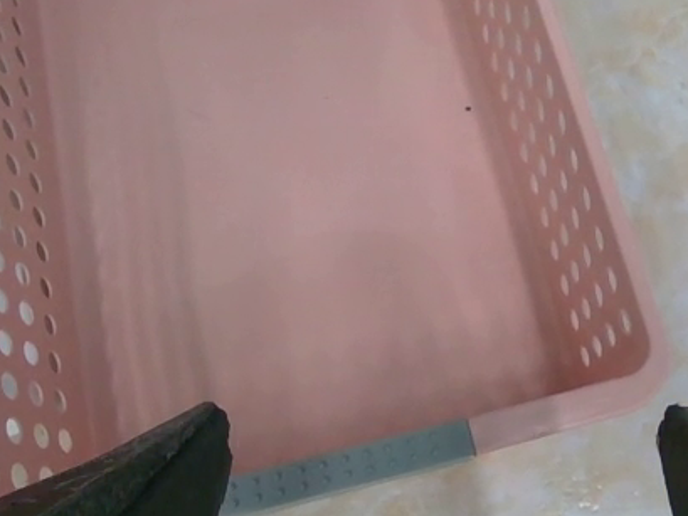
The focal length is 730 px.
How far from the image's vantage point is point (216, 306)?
310 mm

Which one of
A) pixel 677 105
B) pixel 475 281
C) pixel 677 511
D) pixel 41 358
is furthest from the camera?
pixel 677 105

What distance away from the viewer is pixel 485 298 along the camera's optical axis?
0.984ft

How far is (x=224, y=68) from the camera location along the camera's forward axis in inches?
13.81

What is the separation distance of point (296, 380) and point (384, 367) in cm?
3.5

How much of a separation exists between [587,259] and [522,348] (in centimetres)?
5.8

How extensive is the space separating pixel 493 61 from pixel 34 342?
21.2 cm

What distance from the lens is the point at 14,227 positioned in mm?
291

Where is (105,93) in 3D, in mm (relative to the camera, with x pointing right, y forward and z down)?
(-103, 351, -72)

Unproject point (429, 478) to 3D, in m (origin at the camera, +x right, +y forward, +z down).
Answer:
(0.034, 0.279, 0.086)

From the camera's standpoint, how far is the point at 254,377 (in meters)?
0.299

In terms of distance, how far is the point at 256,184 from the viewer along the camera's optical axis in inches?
12.93

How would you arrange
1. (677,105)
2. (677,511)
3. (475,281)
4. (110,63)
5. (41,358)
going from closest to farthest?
(677,511) < (41,358) < (475,281) < (677,105) < (110,63)

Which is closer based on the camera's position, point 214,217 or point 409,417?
point 409,417

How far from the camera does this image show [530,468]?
0.276 meters

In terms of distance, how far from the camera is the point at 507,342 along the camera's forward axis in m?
0.292

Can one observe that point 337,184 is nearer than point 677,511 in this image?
No

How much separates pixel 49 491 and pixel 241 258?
0.217m

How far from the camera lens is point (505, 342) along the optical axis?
29.2 centimetres

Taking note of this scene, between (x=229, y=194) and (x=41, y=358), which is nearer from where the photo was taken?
(x=41, y=358)

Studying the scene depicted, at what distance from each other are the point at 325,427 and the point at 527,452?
8.1cm

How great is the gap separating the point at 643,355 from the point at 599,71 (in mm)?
176

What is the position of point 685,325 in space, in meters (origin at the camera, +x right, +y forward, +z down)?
(0.145, 0.289, 0.028)
